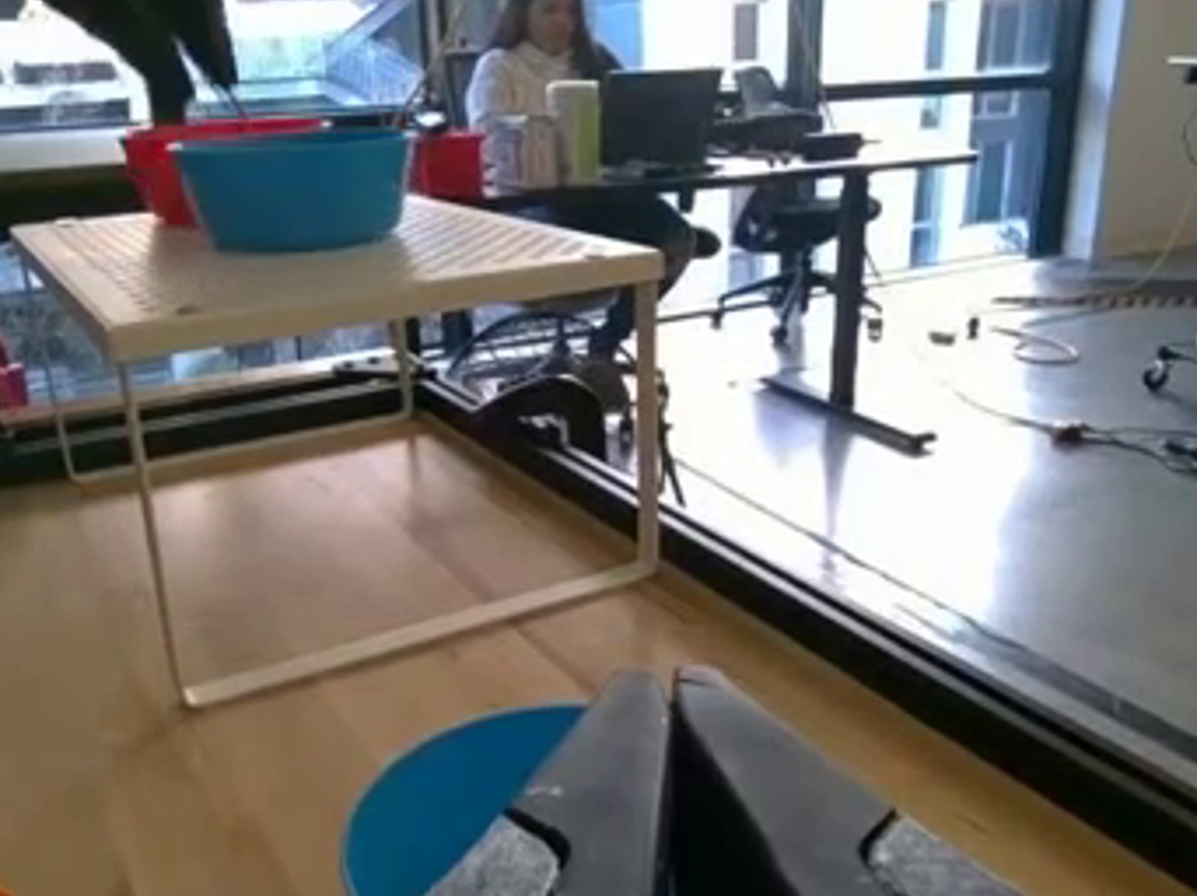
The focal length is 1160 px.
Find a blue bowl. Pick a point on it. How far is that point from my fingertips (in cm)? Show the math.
Where the fingertips would meet: at (679, 724), depth ≈ 10.9 cm
Blue bowl: at (292, 190), depth ≈ 51.9 cm
Ahead = object depth − fingertip depth = 51.9 − 10.9 = 41.0 cm
Right of the fingertips ≈ -13.5 cm
Down from the fingertips ≈ -17.1 cm
Straight-line distance = √(ahead² + right² + down²) = √(41.0² + (-13.5)² + (-17.1)²) = 46.4 cm
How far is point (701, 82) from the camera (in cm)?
278.1
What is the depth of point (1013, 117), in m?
4.56
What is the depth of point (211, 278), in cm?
47.4
